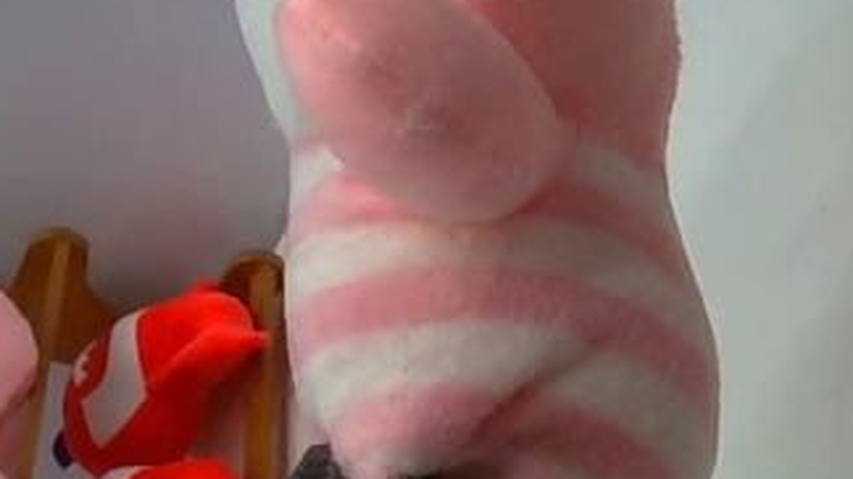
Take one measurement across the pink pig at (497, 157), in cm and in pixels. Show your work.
Actual size: about 5.1 cm
Endpoints: (290, 176), (665, 142)
Size in the image = sqrt((665 - 290)^2 + (176 - 142)^2) = 377 px
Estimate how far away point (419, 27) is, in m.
0.115
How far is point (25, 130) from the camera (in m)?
0.681
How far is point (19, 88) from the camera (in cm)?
66.1
